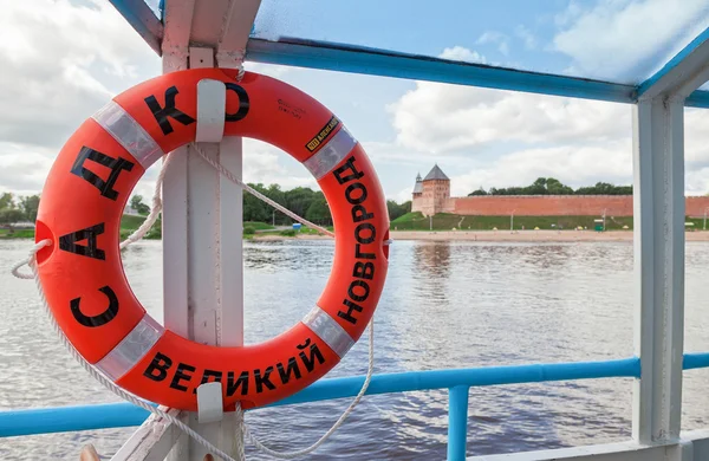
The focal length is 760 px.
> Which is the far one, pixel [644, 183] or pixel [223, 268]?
Pixel [644, 183].
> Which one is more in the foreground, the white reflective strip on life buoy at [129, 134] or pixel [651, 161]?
The white reflective strip on life buoy at [129, 134].
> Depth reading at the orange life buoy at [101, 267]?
1.48 m.
